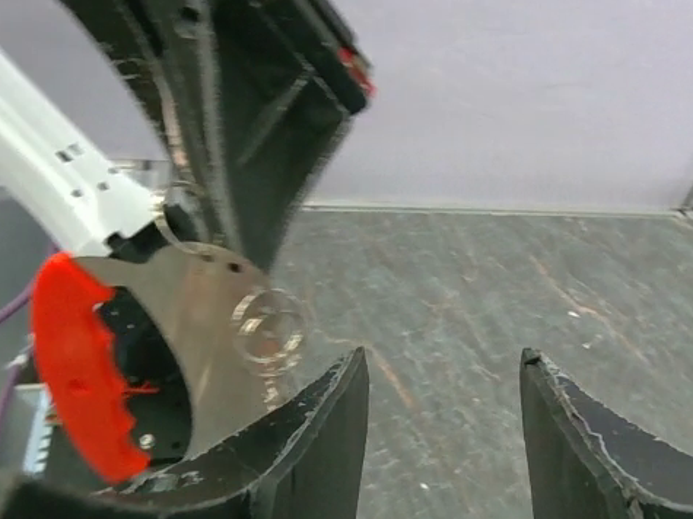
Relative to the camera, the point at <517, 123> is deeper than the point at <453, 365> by 0.21m.
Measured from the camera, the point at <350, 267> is 0.70m away.
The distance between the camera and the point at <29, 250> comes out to 0.66m.
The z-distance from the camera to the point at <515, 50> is 0.75m.
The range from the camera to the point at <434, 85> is 0.77m.
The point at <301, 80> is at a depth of 0.23m.
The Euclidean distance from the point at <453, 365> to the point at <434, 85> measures 0.36m.
